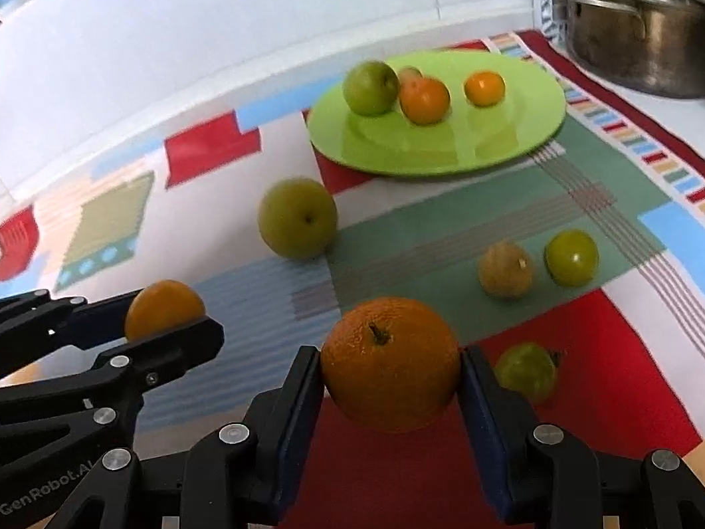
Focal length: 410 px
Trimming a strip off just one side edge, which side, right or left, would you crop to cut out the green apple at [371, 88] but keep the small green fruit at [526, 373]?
left
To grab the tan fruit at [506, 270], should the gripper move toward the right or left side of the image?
right
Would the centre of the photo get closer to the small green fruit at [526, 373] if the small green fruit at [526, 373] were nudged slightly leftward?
yes
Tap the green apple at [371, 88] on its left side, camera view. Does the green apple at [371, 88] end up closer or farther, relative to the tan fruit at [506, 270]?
closer
